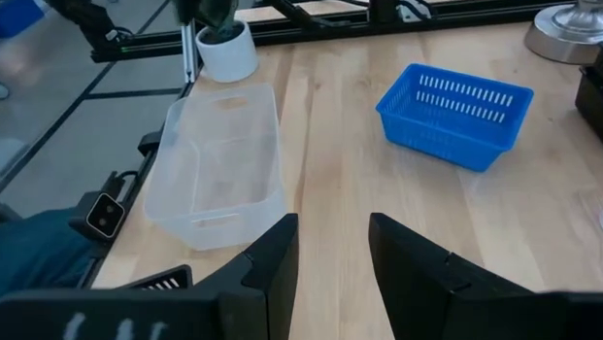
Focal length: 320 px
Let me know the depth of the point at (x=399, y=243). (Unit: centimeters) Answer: about 8 centimeters
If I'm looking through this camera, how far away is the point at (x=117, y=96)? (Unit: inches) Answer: about 91 inches
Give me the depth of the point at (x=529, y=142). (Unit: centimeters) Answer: about 38 centimeters
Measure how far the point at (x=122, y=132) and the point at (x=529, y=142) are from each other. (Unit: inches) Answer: about 86 inches
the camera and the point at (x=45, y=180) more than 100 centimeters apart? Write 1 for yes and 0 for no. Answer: 1
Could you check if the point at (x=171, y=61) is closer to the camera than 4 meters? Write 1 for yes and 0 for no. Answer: 1
